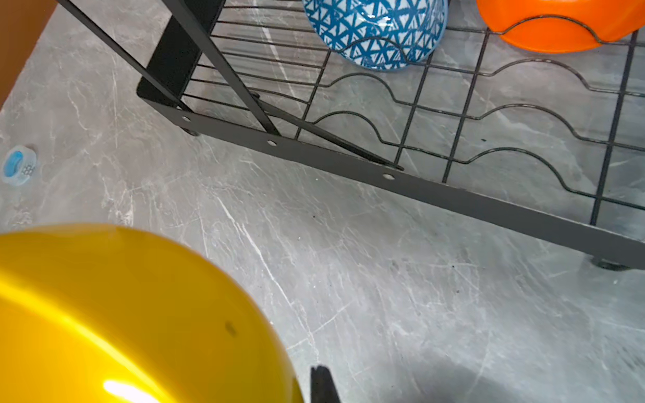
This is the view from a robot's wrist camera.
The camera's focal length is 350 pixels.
Q1. Distance of point 256,142 from the lens (centimeters)? Digits only.
A1. 30.0

Q2. Which is nearest the camera out of point 440,305 and point 343,204?
A2. point 440,305

Q3. Work out which of point 630,323 and point 262,35 is closer to the camera.
A3. point 630,323

Q4. Please tell me the depth of point 302,48 as seen from the camera. [centimeters] Digits only.
A4. 34.1

Q5. Point 337,222 is how far from the camera (centimeters)? Digits only.
A5. 30.7

